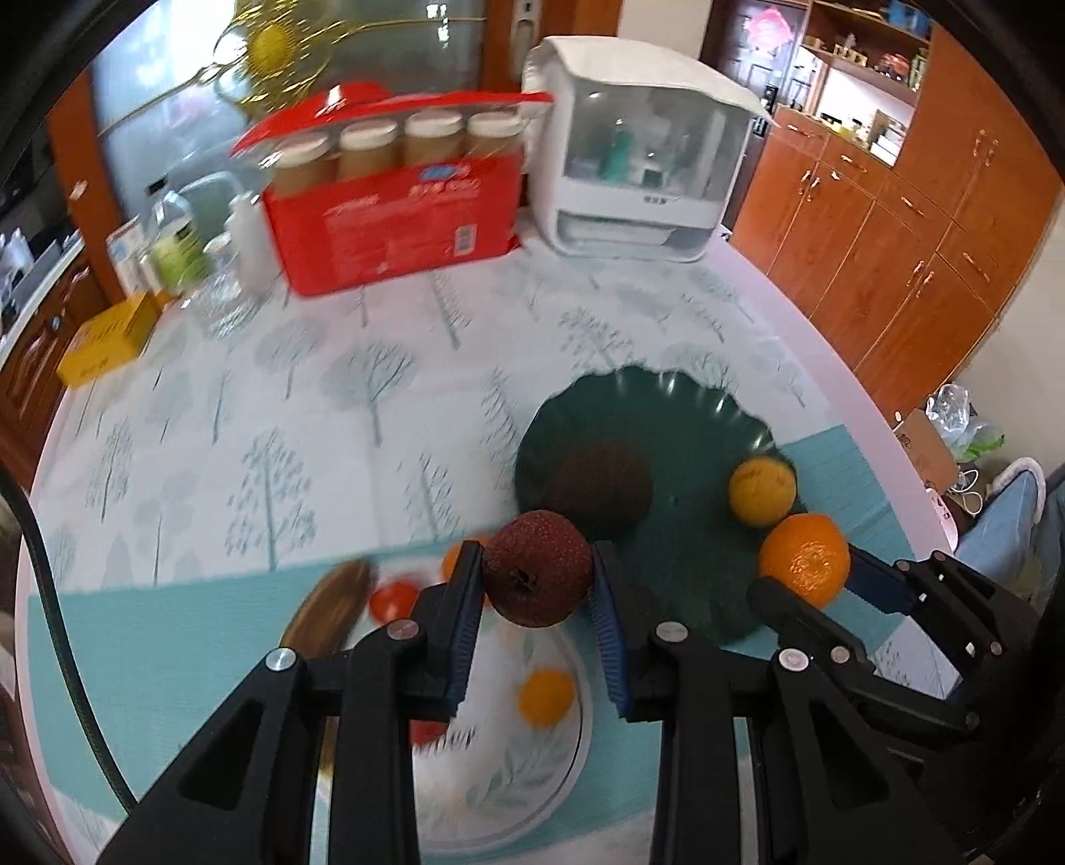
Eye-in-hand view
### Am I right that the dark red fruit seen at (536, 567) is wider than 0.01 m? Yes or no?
yes

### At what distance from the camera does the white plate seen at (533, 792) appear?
about 18.5 cm

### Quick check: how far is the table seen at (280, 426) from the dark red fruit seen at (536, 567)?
about 30.7 cm

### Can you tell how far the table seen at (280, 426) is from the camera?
about 31.0 cm

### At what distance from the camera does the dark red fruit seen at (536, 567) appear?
about 10.2 cm

